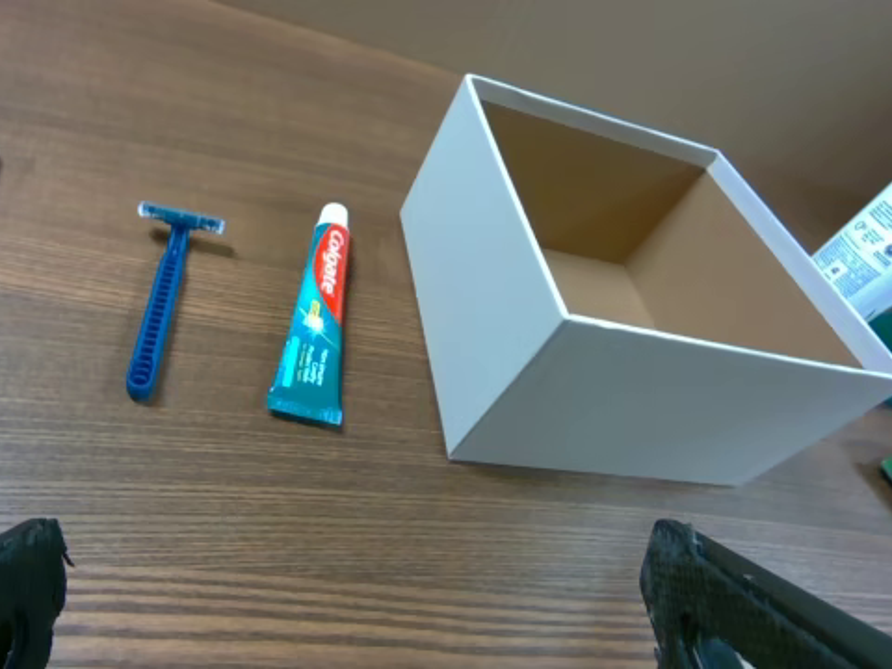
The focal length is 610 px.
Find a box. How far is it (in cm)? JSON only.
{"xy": [651, 350], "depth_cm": 23.0}
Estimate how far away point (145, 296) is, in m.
0.292
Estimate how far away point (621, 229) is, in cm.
42.9
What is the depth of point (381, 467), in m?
0.272
